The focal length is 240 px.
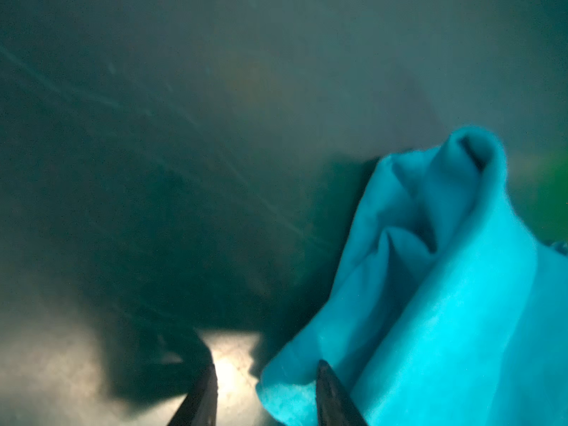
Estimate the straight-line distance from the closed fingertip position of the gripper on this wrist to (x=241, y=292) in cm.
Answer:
2.6

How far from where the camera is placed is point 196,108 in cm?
7.7

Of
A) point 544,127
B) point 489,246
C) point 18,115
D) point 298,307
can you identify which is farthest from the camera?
point 544,127

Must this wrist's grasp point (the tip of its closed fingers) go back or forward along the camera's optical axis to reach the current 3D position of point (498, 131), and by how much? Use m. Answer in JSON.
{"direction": "forward", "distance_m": 0.055}

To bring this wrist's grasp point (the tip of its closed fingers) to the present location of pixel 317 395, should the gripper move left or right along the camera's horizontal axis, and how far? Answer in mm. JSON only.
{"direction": "right", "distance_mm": 19}

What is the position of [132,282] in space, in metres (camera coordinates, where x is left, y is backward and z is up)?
(0.051, -0.076, -0.022)

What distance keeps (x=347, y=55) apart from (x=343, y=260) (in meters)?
0.078

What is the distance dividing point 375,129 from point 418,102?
0.027m

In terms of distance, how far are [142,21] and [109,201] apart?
0.050 metres

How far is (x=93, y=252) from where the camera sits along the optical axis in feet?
0.230

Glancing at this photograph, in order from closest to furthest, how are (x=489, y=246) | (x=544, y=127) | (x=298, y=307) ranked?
(x=489, y=246) → (x=298, y=307) → (x=544, y=127)

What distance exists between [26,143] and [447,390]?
0.169 m

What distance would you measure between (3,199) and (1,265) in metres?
0.017

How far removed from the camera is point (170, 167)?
0.250ft

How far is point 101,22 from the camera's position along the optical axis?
64 millimetres

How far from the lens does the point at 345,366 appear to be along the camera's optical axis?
0.094 meters

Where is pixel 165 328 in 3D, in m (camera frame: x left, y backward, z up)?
(0.043, -0.083, -0.039)

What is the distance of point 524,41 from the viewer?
0.143 metres

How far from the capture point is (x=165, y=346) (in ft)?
0.275

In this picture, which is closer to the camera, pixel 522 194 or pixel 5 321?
pixel 5 321

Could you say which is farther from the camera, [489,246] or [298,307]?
[298,307]

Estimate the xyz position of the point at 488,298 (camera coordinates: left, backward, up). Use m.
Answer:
(-0.079, -0.098, -0.031)

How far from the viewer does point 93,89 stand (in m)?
0.065

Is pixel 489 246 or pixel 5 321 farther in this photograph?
pixel 489 246

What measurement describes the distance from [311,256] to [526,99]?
0.526ft

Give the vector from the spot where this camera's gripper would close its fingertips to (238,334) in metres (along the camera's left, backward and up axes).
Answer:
(0.011, -0.004, 0.007)

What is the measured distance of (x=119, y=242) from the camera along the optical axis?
0.073m
